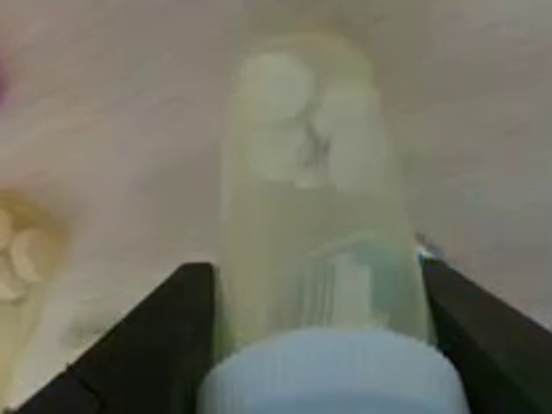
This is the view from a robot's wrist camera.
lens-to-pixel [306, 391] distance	8 centimeters
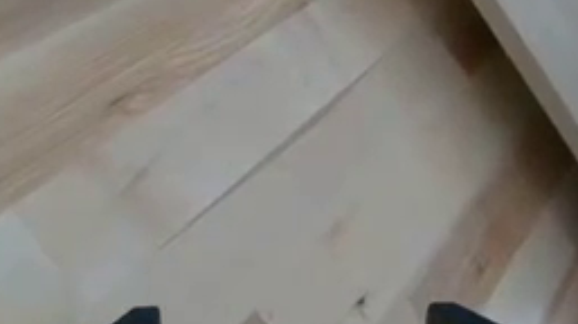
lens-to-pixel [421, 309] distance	35 centimeters
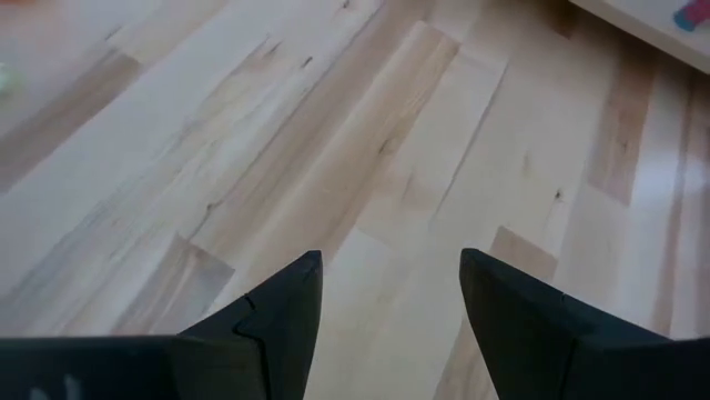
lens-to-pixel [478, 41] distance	32 centimeters
